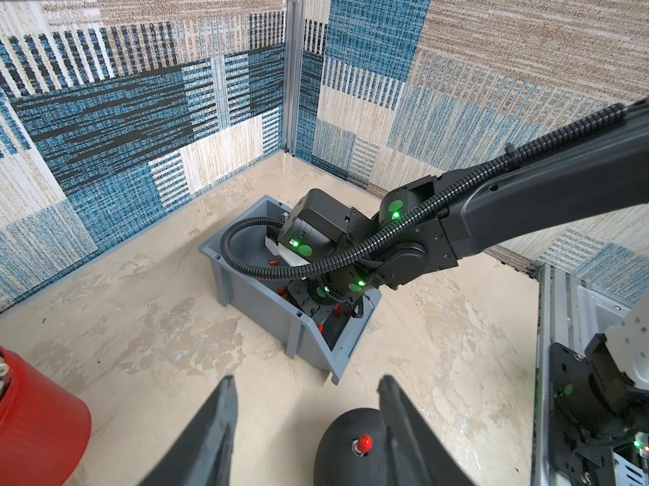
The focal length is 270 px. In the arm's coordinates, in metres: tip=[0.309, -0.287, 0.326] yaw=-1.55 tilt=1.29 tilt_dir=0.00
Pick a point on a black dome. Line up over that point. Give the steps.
Black dome: pixel (337, 463)
Where the gripper would land: below the image
Offset right in the image ≈ 0.043 m
Offset up in the image ≈ 0.015 m
Image right, in the arm's axes = (cos(yaw), sin(yaw)) = (cos(-1.55), sin(-1.55)) = (0.021, -1.000)
Image up, in the arm's axes = (-sin(yaw), cos(yaw)) = (1.000, 0.021)
Move = offset right × image right + offset up × image up = 0.043 × (0.021, -1.000) + 0.015 × (1.000, 0.021) = (0.016, -0.043) m
Goal = tip + move = (0.309, -0.287) + (0.016, -0.043) = (0.325, -0.330) m
Length of the move = √(0.016² + (-0.043)²) = 0.046 m
Lined up before moving (within 0.02 m)? 0.046 ≥ 0.02, so no
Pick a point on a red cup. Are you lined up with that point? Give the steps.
Red cup: pixel (31, 425)
Where the gripper would land: below the image
Offset right in the image ≈ -0.229 m
Offset up in the image ≈ 0.033 m
Image right, in the arm's axes = (cos(yaw), sin(yaw)) = (cos(-1.55), sin(-1.55)) = (0.021, -1.000)
Image up, in the arm's axes = (-sin(yaw), cos(yaw)) = (1.000, 0.021)
Move = offset right × image right + offset up × image up = -0.229 × (0.021, -1.000) + 0.033 × (1.000, 0.021) = (0.028, 0.230) m
Goal = tip + move = (0.309, -0.287) + (0.028, 0.230) = (0.337, -0.057) m
Length of the move = √(0.028² + 0.230²) = 0.232 m
Lined up (within 0.02 m)? 0.232 ≥ 0.02, so no
